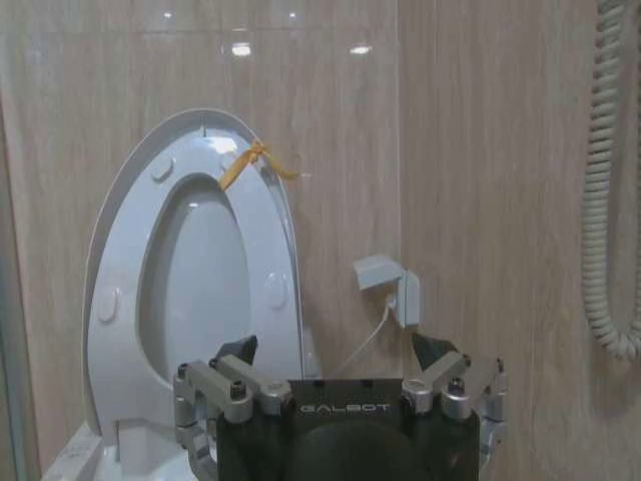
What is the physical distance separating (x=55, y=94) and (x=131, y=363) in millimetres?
638

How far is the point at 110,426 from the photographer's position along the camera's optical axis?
0.58 meters

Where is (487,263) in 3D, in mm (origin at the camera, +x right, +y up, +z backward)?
(260, -24, -510)

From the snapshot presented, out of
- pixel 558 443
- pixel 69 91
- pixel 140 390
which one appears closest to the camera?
pixel 558 443

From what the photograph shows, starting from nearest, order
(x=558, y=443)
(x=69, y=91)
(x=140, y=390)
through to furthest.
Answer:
(x=558, y=443) → (x=140, y=390) → (x=69, y=91)

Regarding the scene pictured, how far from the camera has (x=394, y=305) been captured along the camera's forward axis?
855 millimetres

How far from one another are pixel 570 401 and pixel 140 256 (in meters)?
0.64

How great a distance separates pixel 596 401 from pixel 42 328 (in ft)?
3.95

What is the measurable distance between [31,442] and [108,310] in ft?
2.13

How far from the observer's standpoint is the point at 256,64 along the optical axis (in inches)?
34.18

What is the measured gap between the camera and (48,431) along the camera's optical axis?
35.56 inches

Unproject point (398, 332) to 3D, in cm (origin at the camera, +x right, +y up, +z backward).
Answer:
(22.1, -19.5, -94.4)

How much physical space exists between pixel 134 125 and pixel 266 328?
61.0 centimetres

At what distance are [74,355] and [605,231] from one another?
1138 mm

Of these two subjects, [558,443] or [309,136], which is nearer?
[558,443]

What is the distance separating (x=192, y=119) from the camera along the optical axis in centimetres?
63.4

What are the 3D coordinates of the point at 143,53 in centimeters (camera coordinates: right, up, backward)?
(-45.9, 36.4, -83.8)

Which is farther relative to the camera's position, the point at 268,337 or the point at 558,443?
the point at 268,337

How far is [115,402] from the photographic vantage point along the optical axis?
571 mm

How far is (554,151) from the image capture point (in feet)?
1.23

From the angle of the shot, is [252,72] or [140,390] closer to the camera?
[140,390]

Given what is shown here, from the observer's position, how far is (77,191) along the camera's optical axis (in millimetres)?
886

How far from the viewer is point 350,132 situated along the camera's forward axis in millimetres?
915
